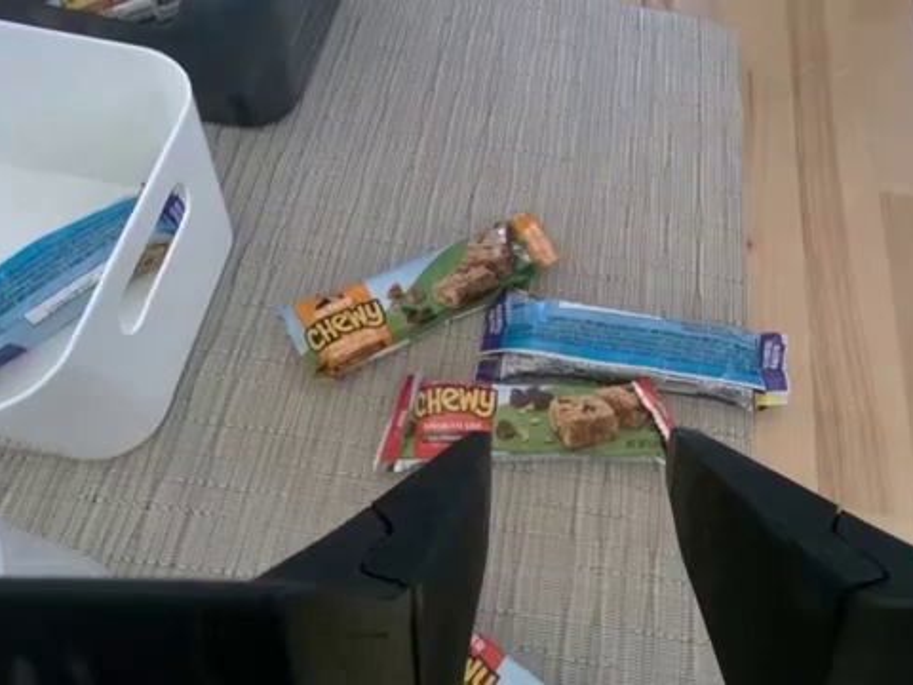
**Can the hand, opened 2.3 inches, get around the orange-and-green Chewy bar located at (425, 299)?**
Yes

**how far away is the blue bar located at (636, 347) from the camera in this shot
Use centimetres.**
25.2

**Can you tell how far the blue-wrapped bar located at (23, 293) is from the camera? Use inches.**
9.0

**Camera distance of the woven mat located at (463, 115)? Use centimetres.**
32.0

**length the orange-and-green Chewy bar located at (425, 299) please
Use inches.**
4.7

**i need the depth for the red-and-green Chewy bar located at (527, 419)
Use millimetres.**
235

